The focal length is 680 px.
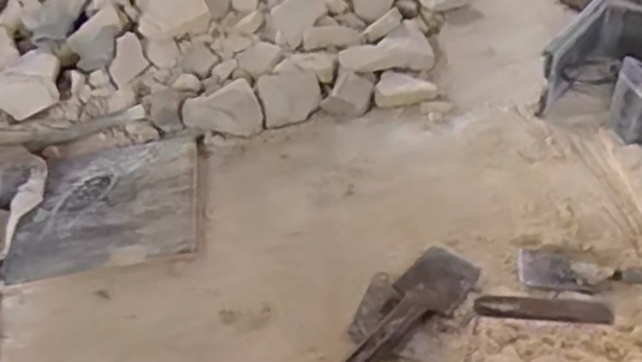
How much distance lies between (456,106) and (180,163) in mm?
435

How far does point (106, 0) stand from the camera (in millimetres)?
1174

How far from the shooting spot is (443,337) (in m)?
0.753

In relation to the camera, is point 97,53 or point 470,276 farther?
point 97,53

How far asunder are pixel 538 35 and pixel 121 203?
2.563 ft

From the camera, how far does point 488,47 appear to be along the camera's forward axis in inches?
46.60

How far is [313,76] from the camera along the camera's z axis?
3.593 feet

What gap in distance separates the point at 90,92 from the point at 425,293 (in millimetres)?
658

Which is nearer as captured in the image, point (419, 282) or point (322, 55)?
point (419, 282)

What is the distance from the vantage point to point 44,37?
45.75 inches

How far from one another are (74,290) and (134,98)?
1.178ft

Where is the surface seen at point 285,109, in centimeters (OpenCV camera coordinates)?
(-5.5, -11.1, 105.7)

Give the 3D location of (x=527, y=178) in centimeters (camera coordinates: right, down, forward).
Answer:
(28.2, -0.4, 92.0)

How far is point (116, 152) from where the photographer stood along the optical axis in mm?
1029

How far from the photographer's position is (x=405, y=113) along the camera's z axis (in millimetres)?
1058

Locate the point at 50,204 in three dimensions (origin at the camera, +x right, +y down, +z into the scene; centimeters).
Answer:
(-37.5, 3.2, 94.4)

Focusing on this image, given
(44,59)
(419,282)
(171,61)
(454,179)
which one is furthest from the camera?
(171,61)

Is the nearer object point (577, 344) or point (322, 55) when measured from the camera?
point (577, 344)

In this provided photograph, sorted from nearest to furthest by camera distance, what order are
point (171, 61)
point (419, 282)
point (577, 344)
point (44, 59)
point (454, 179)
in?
point (577, 344) < point (419, 282) < point (454, 179) < point (44, 59) < point (171, 61)

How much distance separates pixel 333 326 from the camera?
0.782 meters

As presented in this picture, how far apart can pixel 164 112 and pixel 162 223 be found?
21.6 centimetres

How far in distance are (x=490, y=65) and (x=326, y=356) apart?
616mm

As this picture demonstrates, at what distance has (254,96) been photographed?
1.057 metres
